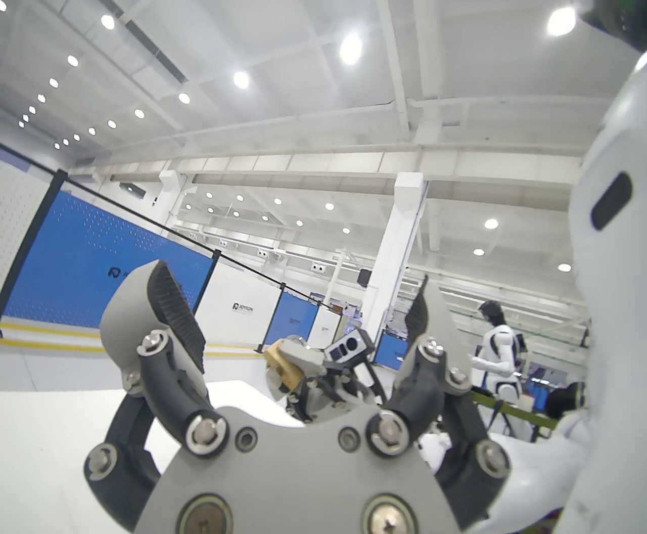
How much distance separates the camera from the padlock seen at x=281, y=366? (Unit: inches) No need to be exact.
Roughly 9 inches from the viewpoint.
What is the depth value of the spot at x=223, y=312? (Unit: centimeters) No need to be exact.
Around 300 centimeters.
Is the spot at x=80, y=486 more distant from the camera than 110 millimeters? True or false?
true
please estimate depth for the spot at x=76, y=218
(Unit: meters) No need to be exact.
Roughly 1.62 meters.
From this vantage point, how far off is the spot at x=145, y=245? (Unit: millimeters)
Maybe 2062 millimeters.
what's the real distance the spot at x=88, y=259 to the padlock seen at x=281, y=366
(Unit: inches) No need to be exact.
It comes to 87 inches.
